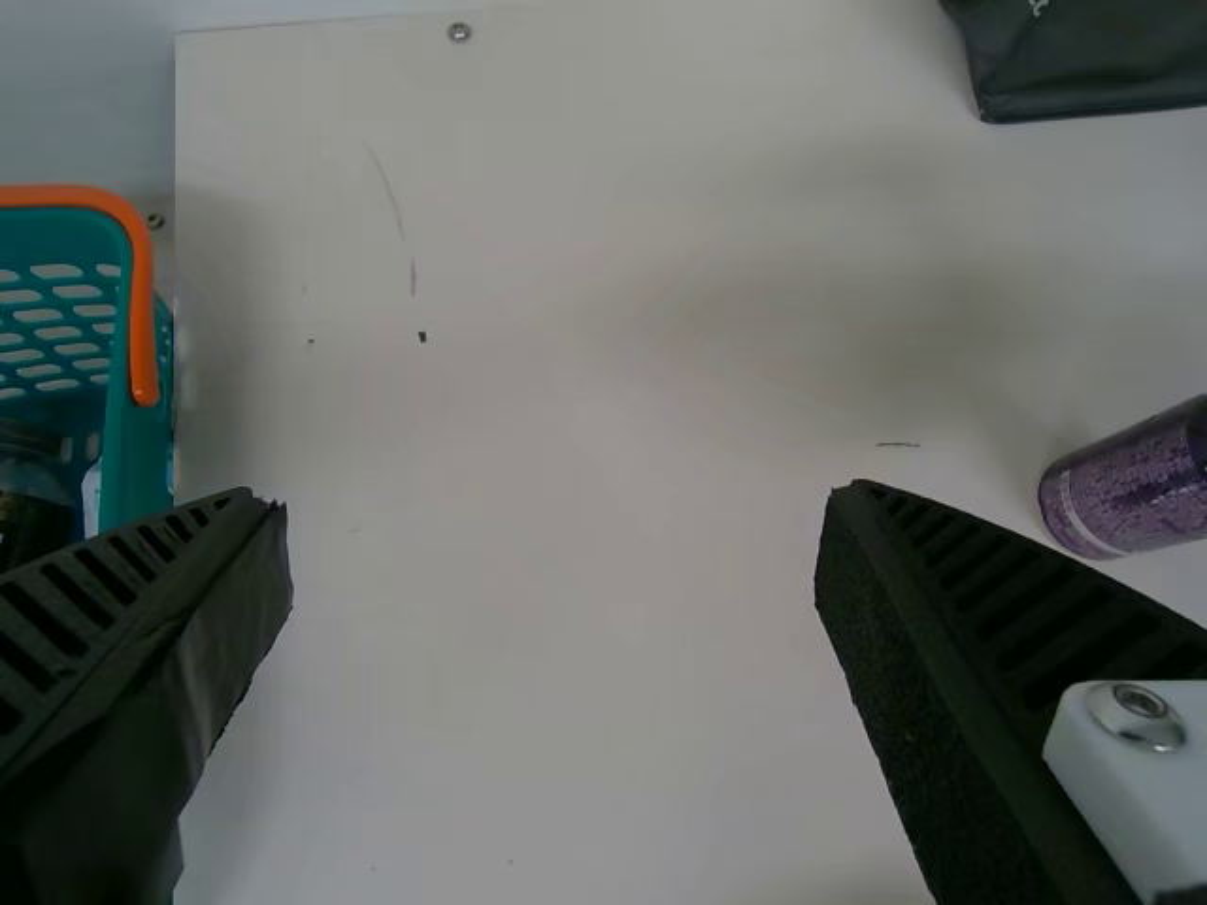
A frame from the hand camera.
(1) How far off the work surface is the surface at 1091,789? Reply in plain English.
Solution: It's 29.7 cm up.
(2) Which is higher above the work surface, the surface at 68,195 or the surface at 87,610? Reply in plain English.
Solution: It's the surface at 87,610.
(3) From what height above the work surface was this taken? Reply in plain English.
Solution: It's 36.0 cm up.
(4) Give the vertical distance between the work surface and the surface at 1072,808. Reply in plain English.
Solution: It's 29.5 cm up.
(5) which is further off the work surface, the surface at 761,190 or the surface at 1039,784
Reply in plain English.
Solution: The surface at 1039,784 is higher.
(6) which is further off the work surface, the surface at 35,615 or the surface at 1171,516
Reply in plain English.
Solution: The surface at 35,615 is higher.
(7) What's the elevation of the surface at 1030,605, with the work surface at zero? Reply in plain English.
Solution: It's 27.9 cm up.
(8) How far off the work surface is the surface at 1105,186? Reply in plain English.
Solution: Its height is 0.0 cm.
